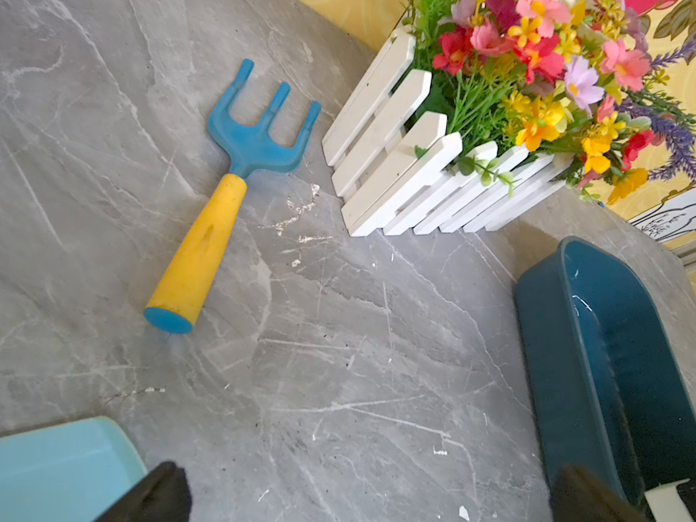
> What's the left-right separation from the fingertips to the dark teal storage box seen at (612, 407)?
[A] left: 26.3 centimetres
[B] right: 26.3 centimetres
B
> Quick one: depth of the dark teal storage box seen at (612, 407)?
[A] 23.4 centimetres
[B] 40.8 centimetres
B
